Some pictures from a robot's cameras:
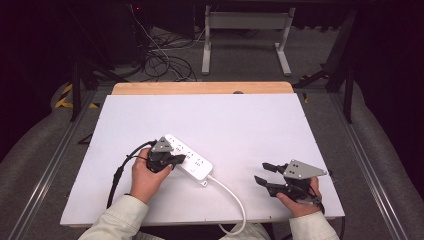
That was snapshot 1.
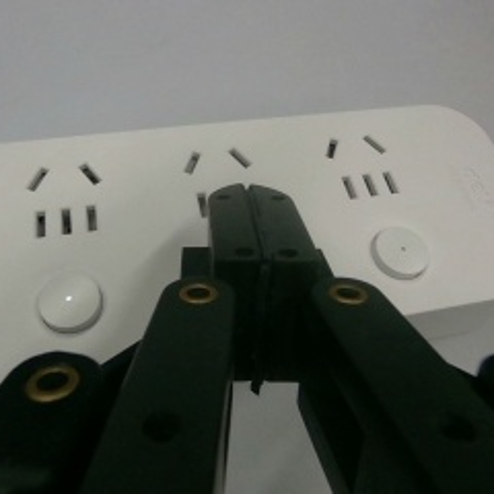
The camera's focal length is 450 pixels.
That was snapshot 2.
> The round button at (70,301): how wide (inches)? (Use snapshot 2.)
0.6 in
